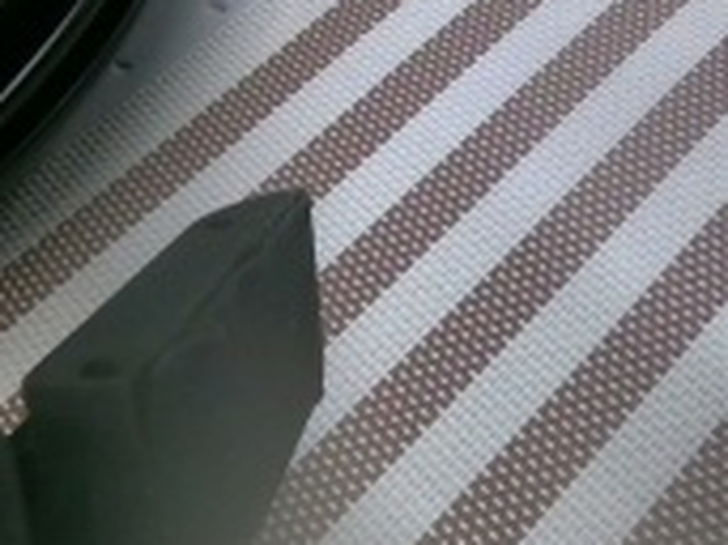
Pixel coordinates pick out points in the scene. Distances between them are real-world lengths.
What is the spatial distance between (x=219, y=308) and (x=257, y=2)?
136 mm

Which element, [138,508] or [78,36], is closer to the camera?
[138,508]

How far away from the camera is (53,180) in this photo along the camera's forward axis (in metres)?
0.192

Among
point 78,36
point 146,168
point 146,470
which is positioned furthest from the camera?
point 146,168

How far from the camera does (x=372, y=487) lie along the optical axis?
0.487 ft

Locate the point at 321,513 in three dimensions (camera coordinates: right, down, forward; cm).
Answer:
(-0.5, 3.6, 14.9)

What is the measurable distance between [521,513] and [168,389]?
0.082 metres

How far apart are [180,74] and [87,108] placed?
19mm

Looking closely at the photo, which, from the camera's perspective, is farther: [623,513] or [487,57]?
[487,57]

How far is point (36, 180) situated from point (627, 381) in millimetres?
119

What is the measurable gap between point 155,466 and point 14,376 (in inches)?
4.41

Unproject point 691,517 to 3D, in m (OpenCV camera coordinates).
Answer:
(0.048, 0.036, 0.133)

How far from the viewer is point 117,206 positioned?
0.609 feet

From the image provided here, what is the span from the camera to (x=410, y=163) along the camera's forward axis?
0.568 feet

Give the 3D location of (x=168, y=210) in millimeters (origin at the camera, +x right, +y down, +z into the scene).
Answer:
(-35, -12, 182)

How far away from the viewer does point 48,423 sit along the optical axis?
0.229 feet

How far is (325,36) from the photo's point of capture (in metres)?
0.192

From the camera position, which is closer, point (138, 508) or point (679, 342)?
point (138, 508)

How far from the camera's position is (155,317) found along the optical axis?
3.02 inches

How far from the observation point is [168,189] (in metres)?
0.184

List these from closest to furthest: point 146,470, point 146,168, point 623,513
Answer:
1. point 146,470
2. point 623,513
3. point 146,168

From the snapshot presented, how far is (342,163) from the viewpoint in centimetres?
17.7

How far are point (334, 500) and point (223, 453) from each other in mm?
72
